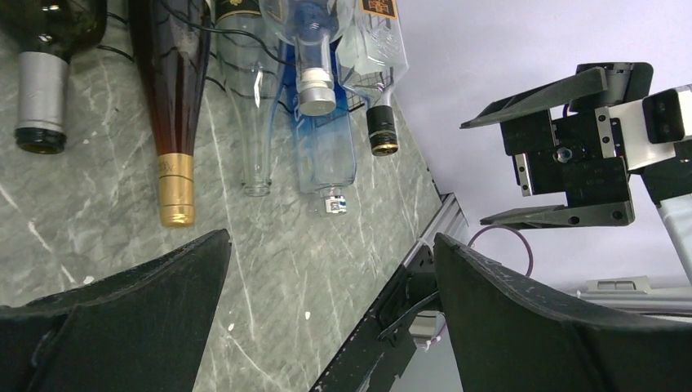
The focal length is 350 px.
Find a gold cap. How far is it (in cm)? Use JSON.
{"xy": [176, 163], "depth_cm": 30.5}
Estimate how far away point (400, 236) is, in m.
0.631
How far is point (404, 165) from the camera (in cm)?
68.8
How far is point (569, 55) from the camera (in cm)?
57.3
